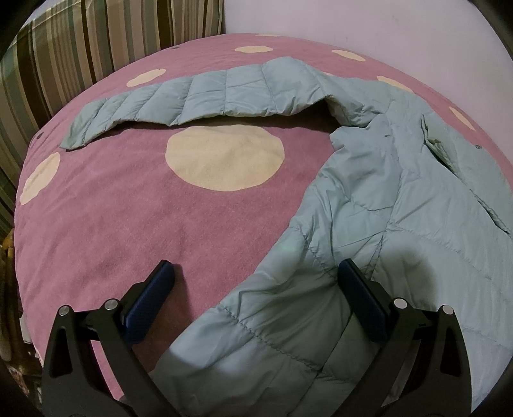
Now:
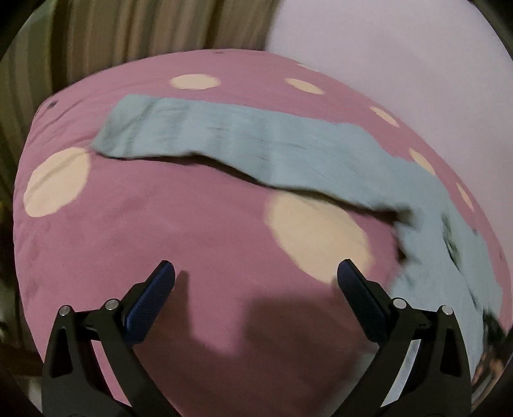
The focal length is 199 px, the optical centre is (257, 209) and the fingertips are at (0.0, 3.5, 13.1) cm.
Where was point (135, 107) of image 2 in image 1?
[90, 109]
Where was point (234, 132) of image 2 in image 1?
[156, 97]
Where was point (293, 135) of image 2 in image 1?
[213, 83]
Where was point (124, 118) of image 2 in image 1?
[82, 120]
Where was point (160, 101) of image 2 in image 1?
[110, 98]
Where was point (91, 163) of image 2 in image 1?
[61, 158]
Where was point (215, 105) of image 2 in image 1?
[152, 86]
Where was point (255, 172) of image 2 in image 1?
[167, 120]
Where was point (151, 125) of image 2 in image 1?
[98, 117]
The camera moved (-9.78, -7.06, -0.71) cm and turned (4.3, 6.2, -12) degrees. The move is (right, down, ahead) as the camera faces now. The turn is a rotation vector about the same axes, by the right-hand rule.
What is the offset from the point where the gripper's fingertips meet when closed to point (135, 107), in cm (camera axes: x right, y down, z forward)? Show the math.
In image 1: (90, 109)
Lens distortion: too large to triangulate
Depth: about 20.3 cm
Right of the camera: about -16.2 cm
Down from the camera: about -13.7 cm
From the fingertips = (right, down, depth) - fingertips = (-16.2, -13.7, 20.3) - (0.0, 3.5, 13.1) = (-16.2, -17.2, 7.2) cm
Between the fingers? no
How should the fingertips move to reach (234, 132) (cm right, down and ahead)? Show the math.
In image 1: (156, 97)
Lens distortion: too large to triangulate
Depth: about 20.8 cm
Right of the camera: about -2.5 cm
Down from the camera: about -8.6 cm
From the fingertips = (right, down, depth) - fingertips = (-2.5, -8.6, 20.8) - (0.0, 3.5, 13.1) = (-2.5, -12.1, 7.7) cm
Between the fingers? no
